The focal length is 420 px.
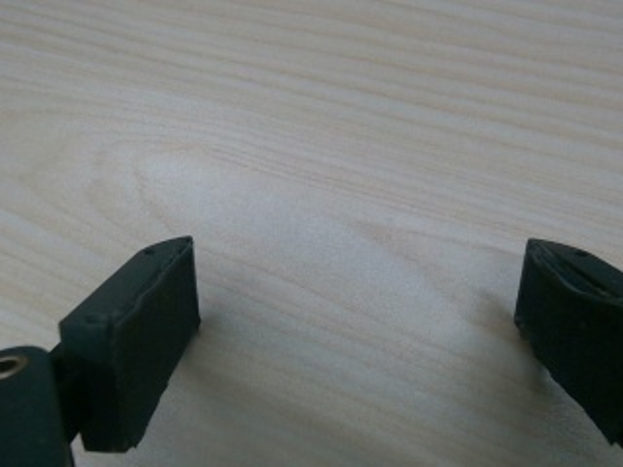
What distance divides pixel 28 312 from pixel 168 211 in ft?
0.139

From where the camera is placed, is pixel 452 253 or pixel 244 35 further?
pixel 244 35

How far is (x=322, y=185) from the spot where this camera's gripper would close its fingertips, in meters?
0.024

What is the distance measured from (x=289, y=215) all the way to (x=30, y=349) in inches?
2.78

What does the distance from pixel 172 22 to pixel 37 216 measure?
0.297 ft

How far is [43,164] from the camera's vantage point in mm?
129

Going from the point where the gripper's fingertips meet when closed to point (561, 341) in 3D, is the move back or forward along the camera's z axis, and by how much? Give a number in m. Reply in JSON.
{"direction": "back", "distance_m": 0.039}

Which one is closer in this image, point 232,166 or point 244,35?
point 232,166

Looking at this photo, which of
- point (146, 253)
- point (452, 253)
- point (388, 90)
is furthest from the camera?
point (388, 90)

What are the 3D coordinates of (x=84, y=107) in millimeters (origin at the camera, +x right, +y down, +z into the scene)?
(-75, -42, 141)

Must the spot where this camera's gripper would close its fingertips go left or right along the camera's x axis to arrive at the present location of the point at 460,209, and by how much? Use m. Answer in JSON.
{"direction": "right", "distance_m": 0.031}

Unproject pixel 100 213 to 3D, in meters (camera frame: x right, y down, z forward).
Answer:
(-0.060, -0.006, 0.120)

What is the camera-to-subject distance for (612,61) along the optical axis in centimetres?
14.7

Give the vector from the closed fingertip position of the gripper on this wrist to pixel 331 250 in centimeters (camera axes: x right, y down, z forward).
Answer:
(-0.5, -0.2, 0.1)

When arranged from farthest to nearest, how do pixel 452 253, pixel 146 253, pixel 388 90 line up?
pixel 388 90 → pixel 452 253 → pixel 146 253

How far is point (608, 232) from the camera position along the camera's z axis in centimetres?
11.4

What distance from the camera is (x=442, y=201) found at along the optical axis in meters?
0.120

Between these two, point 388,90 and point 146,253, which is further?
point 388,90

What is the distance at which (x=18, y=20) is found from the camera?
0.540 ft

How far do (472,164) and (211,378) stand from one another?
9.4cm

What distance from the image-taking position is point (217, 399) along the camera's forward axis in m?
0.095

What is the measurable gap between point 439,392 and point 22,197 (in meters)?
0.125

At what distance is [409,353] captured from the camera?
0.326ft

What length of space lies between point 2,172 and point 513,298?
5.90 inches

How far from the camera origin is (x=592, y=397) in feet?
0.221

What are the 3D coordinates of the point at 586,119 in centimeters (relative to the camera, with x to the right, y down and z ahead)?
(8.9, -3.7, 13.4)

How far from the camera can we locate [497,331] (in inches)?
3.99
